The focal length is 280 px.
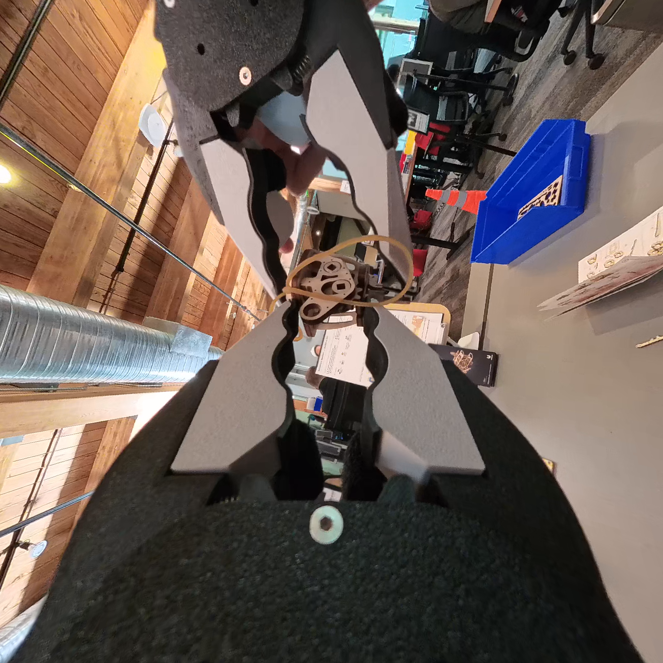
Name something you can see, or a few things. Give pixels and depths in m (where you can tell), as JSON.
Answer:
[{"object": "model", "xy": [332, 287], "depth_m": 0.136}, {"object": "table", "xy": [574, 466], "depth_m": 0.460}, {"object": "blue bin", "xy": [531, 201]}]

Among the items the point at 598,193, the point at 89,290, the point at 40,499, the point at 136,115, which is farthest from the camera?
the point at 40,499

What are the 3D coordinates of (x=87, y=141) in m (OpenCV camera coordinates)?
(-1.987, -1.546, 2.263)

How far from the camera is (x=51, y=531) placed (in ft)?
8.912

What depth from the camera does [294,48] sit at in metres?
0.110

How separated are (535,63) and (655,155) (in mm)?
2980

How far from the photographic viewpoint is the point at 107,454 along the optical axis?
10.004ft

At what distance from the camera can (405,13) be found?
4.033m

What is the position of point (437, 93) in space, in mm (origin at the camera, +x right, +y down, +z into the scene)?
(1053, -2369, 2768)

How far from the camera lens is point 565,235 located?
0.603 meters

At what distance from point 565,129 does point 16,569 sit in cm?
455.5

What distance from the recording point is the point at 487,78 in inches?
121.73

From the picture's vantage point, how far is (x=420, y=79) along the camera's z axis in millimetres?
2788

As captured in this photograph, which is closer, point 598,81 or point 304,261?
point 304,261

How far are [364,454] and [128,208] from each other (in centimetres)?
359.5

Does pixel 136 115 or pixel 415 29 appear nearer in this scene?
pixel 136 115

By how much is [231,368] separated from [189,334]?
2968mm

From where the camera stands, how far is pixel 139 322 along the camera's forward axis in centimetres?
323.0
